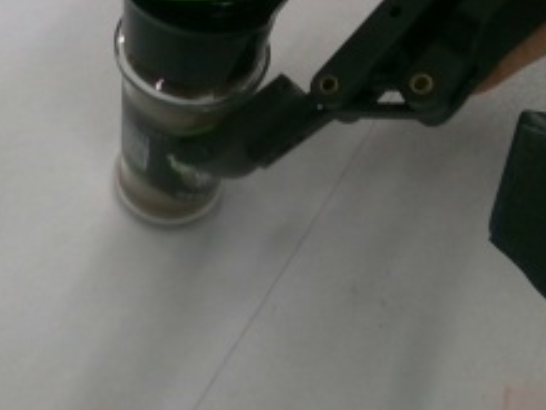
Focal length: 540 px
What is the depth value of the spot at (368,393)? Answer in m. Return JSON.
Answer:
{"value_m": 0.191}
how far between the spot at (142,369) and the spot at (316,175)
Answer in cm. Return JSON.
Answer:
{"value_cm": 10.3}
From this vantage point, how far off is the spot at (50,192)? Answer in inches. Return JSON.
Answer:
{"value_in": 7.6}
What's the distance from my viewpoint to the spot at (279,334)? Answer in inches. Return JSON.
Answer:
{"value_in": 7.6}
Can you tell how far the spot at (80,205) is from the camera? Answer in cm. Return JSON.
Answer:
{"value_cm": 19.5}
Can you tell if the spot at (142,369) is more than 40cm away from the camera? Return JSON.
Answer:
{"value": false}
